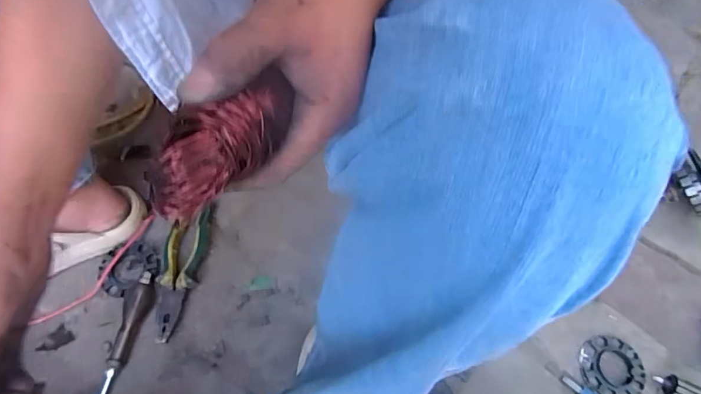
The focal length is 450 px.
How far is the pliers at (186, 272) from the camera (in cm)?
59.4
